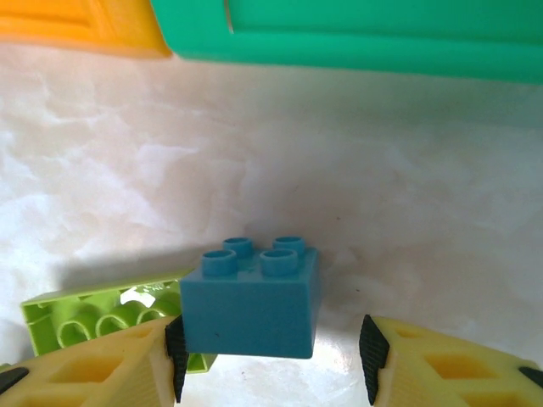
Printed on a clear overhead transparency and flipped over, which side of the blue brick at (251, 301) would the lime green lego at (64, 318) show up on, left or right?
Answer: Right
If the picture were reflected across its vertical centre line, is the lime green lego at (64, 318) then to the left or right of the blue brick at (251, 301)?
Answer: Right
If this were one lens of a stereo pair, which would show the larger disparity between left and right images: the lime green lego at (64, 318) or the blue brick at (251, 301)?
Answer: The blue brick
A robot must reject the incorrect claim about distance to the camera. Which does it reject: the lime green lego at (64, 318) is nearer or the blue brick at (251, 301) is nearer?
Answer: The lime green lego is nearer
